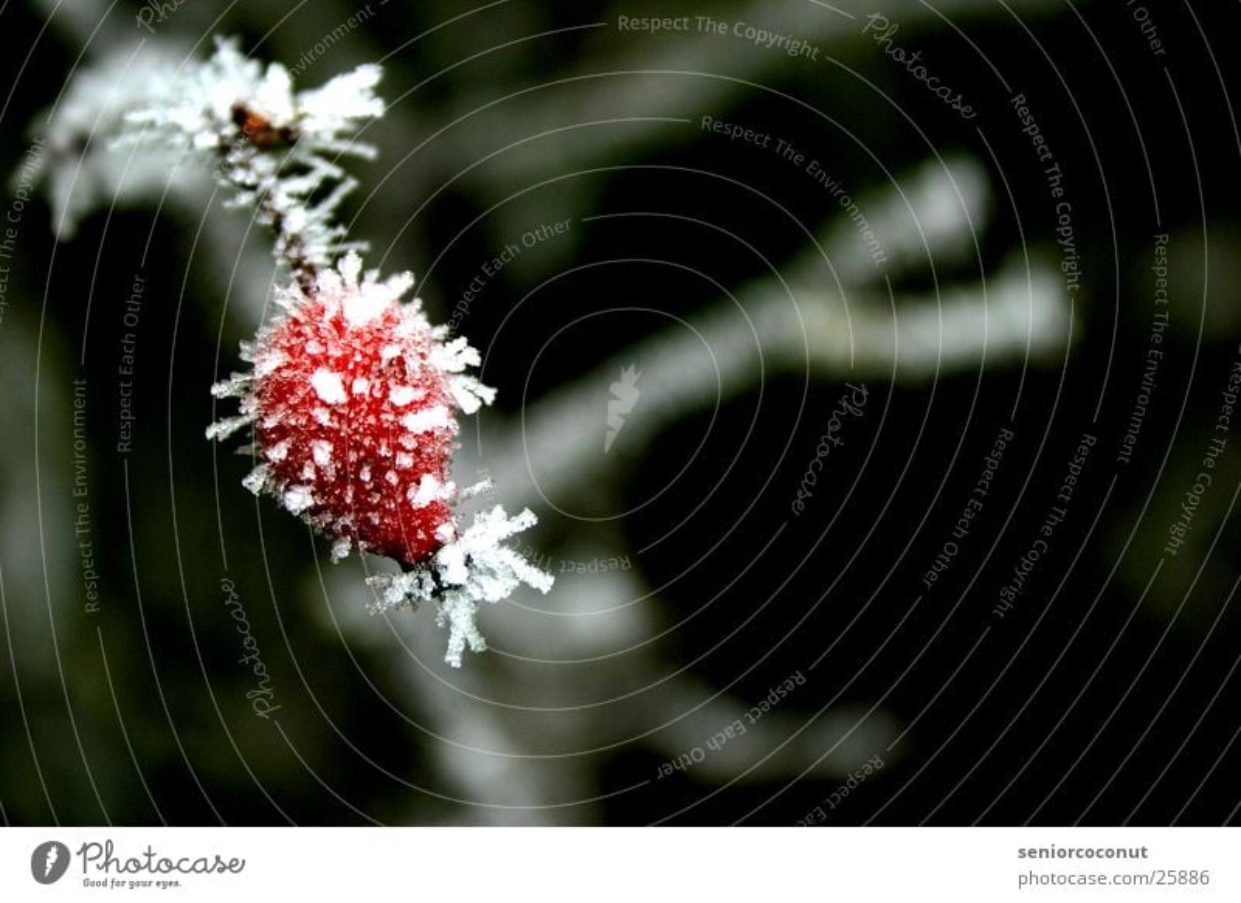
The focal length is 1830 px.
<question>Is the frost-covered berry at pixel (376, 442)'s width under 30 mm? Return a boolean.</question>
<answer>True</answer>
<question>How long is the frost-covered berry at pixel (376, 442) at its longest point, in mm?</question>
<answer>About 21 mm</answer>
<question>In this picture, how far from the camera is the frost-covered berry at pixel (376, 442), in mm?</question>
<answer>About 93 mm</answer>
